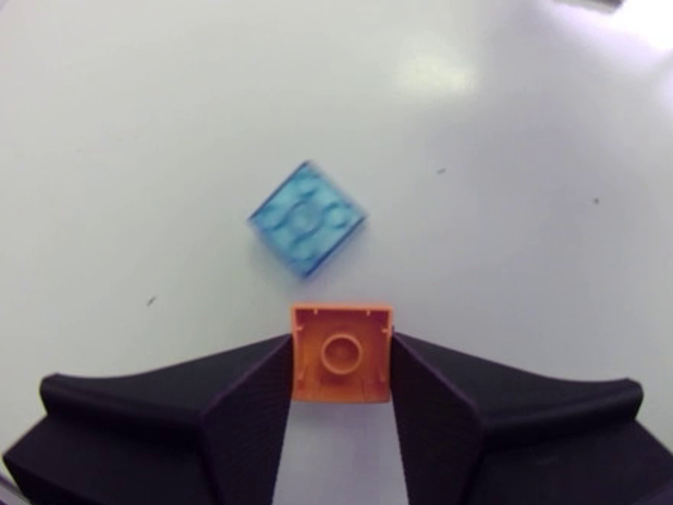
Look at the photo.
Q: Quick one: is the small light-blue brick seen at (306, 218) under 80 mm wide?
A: yes
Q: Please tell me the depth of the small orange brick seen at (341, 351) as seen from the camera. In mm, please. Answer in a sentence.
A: In camera coordinates, the small orange brick seen at (341, 351) has a depth of 109 mm.
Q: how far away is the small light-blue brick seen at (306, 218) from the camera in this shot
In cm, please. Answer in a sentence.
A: From the lens, the small light-blue brick seen at (306, 218) is about 12.2 cm away.
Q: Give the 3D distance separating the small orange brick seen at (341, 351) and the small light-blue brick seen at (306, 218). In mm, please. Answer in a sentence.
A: A straight line from the small orange brick seen at (341, 351) to the small light-blue brick seen at (306, 218) would be 47 mm long.
